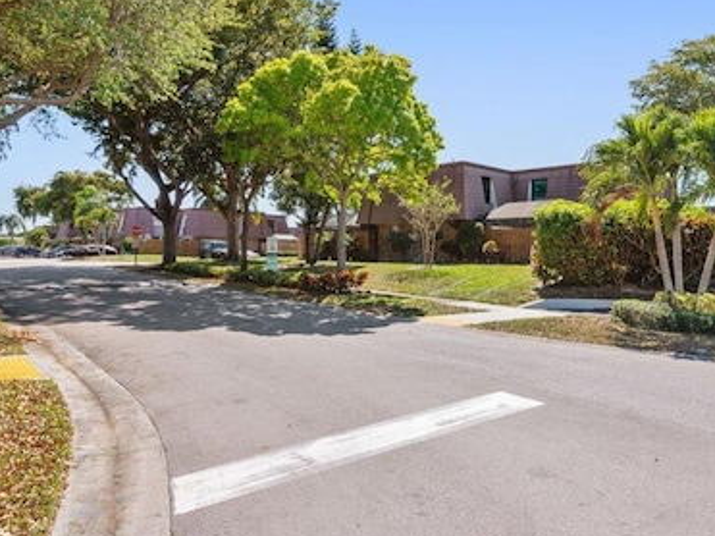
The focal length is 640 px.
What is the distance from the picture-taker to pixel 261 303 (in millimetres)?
17713

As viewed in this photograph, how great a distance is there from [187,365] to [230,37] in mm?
19909

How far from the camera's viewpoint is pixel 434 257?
1290 inches

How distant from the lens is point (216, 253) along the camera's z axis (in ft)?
166

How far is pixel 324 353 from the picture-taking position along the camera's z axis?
9980 millimetres

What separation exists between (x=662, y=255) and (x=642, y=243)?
4528mm

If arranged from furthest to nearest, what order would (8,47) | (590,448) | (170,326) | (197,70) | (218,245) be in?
1. (218,245)
2. (197,70)
3. (8,47)
4. (170,326)
5. (590,448)

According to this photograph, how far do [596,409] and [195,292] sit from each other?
16799mm

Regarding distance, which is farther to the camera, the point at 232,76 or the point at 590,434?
the point at 232,76

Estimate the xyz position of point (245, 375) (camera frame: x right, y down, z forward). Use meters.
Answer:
(-1.42, 1.37, 8.53)

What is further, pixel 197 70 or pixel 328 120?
pixel 197 70

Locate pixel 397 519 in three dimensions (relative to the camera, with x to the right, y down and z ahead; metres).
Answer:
(0.26, 1.57, 4.07)

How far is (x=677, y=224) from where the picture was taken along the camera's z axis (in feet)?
41.3

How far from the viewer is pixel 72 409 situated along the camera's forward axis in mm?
6948

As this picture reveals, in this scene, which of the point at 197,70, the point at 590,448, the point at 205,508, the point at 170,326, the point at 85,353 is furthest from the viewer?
the point at 197,70

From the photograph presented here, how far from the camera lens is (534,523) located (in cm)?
392

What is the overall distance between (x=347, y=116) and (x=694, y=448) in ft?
45.5

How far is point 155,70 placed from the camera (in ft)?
45.7

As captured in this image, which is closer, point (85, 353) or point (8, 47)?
point (85, 353)

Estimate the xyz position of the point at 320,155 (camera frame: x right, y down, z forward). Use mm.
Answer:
(-1084, -3469, 19519)

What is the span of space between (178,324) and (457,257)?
21.3m

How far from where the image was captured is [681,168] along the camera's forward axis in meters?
12.6

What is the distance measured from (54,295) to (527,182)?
2494 centimetres
